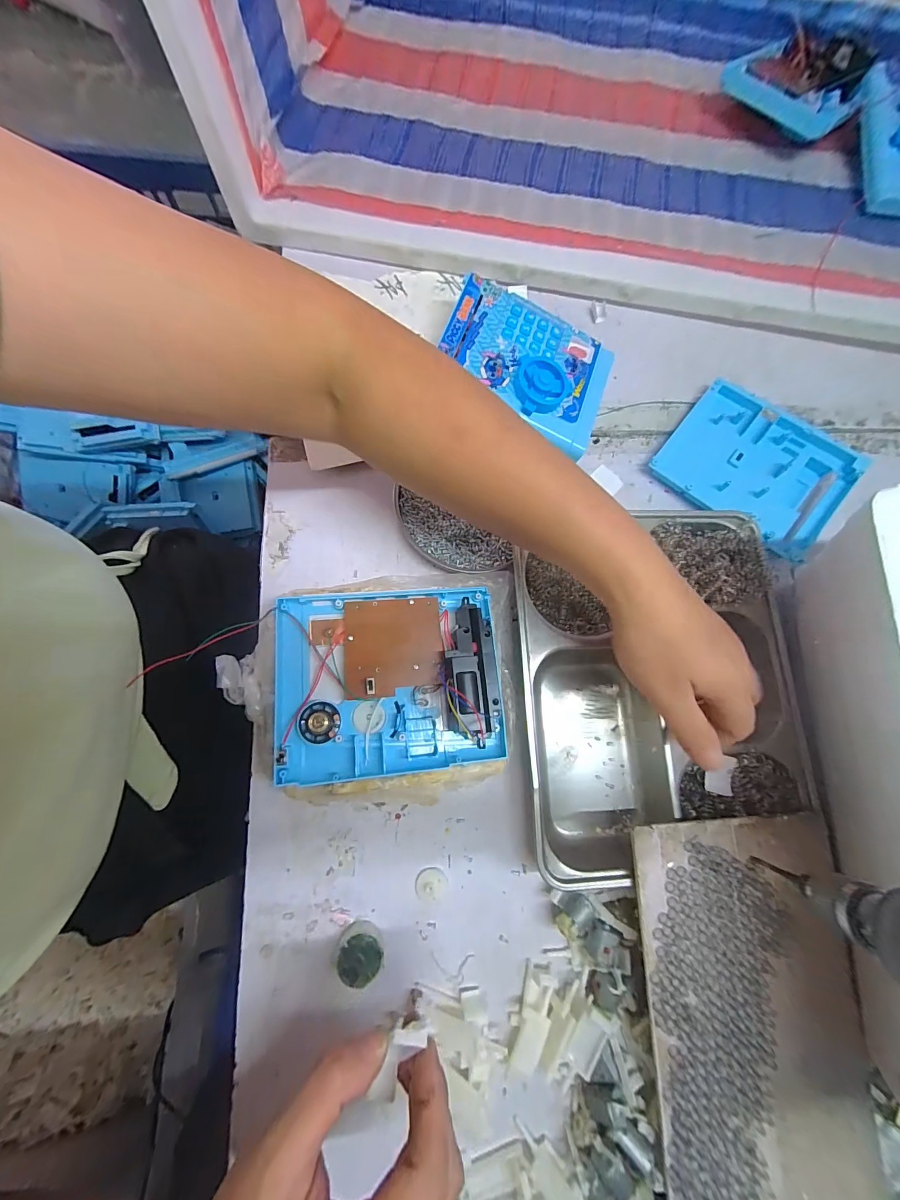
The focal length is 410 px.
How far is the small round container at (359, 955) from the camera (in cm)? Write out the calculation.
Edges: (359, 920), (359, 990)
Real size ≈ 5.0 cm
Size in pixels = 990 − 920 = 70 px
Distance = focal length × real size / size in pixels = 410 × 5.0 / 70 = 29.3 cm
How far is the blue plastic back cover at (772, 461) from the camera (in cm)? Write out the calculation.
Edges: (680, 421), (835, 512)
Real size ≈ 17.4 cm
Size in pixels = √((835 − 680)² + (512 − 421)²) = 180 px
Distance = focal length × real size / size in pixels = 410 × 17.4 / 180 = 39.6 cm
